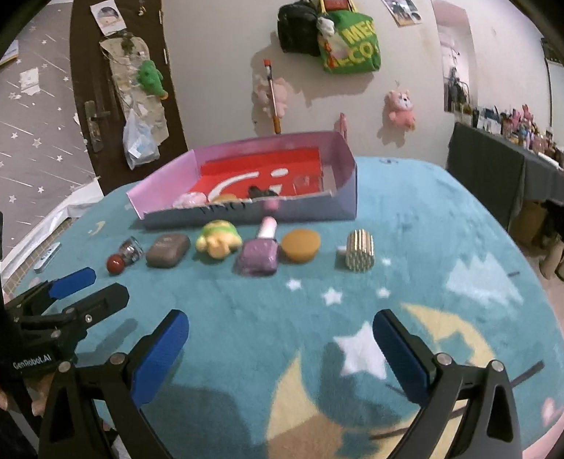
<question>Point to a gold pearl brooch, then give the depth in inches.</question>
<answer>There isn't a gold pearl brooch in this view.</answer>
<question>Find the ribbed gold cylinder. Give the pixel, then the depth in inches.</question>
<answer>(360,251), 6.9 inches</answer>
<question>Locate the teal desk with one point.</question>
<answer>(444,249)</answer>
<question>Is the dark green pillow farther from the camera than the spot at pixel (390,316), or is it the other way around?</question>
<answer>I don't see the dark green pillow anywhere in the frame.</answer>
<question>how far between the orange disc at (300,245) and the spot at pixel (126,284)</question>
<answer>8.1 inches.</answer>
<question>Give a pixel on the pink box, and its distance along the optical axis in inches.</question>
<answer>(243,213), 10.3 inches</answer>
